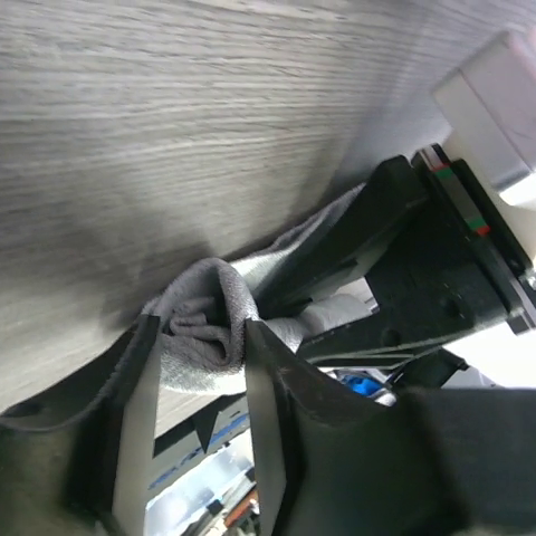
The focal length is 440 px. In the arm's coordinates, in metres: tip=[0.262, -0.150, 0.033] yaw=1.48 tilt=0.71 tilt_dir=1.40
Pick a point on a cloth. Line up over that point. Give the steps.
Cloth: pixel (203, 307)
Going straight down, the gripper lands at: (160, 282)
Error right in the picture: about 0.012 m
Error up in the picture: about -0.017 m
Picture right, in the arm's axes = (cos(yaw), sin(yaw)) = (cos(1.48), sin(1.48)) = (0.091, 0.996)
Picture up, in the arm's axes = (-sin(yaw), cos(yaw)) = (-0.996, 0.091)
Move = error right * picture right + error up * picture up = 0.012 * (0.091, 0.996) + (-0.017) * (-0.996, 0.091) = (0.018, 0.010) m
Target = tip + move = (0.262, -0.150) + (0.018, 0.010) = (0.280, -0.140) m
Distance to move = sqrt(0.018^2 + 0.010^2) = 0.021 m
Lined up already (within 0.02 m)? 0.021 >= 0.02, so no
